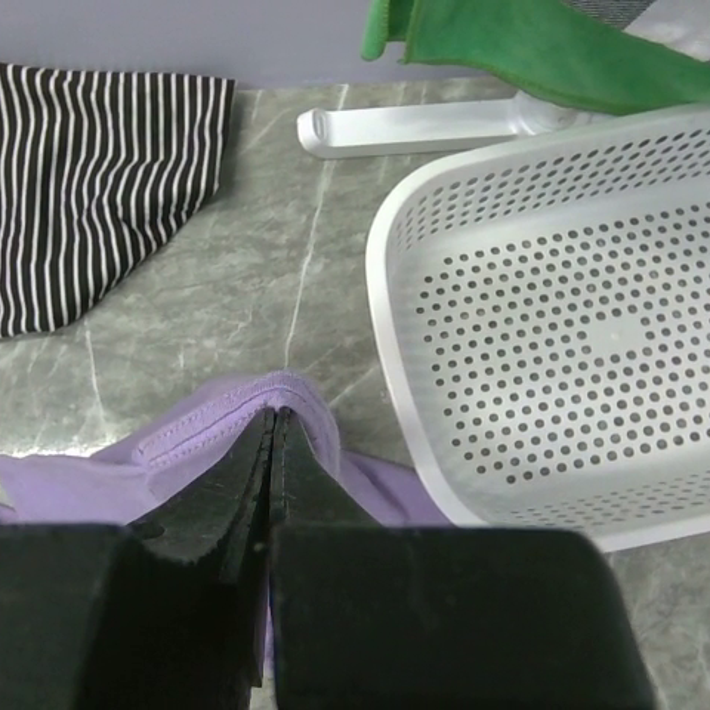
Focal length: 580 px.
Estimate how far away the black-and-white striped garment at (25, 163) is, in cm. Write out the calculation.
Physical span ≈ 19.3 cm
Edges: (13, 335), (32, 68)
Apparent span = √((32 − 13)² + (335 − 68)²) = 268 px
Distance from the camera = focal length × physical span / apparent span = 580 × 19.3 / 268 = 41.8 cm
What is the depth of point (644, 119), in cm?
35.8
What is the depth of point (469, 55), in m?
0.341
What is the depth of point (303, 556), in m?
0.033
